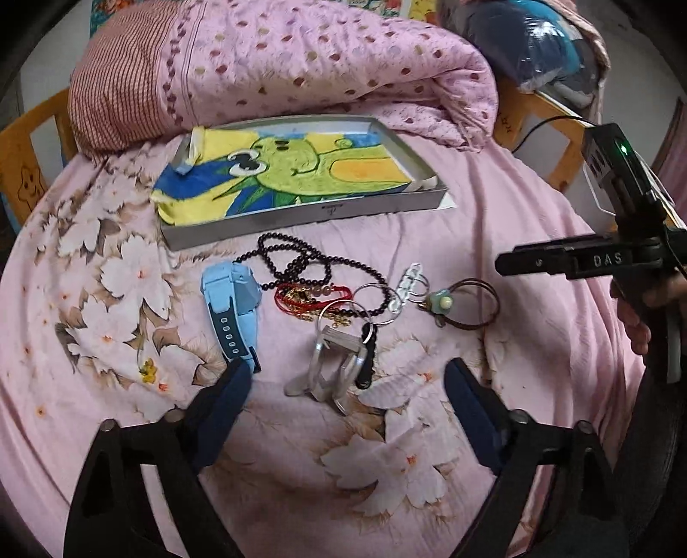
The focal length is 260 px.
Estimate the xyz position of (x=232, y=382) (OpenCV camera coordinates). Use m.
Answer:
(-0.042, 0.035, 0.088)

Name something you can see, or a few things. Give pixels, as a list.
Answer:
- rolled pink spotted quilt (322, 56)

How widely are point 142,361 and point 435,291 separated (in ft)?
0.910

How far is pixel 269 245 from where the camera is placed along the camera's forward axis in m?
0.259

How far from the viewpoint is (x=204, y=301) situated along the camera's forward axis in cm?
20.7

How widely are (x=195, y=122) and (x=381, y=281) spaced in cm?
44.8

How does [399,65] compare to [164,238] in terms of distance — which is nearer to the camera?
[164,238]

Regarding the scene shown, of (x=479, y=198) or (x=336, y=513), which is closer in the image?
(x=336, y=513)

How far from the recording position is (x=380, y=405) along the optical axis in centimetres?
18.0

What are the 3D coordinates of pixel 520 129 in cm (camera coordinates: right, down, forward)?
(43.7, -39.9, 45.7)

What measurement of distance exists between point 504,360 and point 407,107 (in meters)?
0.514

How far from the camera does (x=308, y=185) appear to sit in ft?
1.064

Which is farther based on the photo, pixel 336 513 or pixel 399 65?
pixel 399 65

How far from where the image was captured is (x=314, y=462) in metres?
0.149

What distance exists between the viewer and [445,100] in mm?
429

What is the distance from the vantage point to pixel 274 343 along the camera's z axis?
201 millimetres

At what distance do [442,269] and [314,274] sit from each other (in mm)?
136

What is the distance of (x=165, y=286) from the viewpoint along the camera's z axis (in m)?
0.206
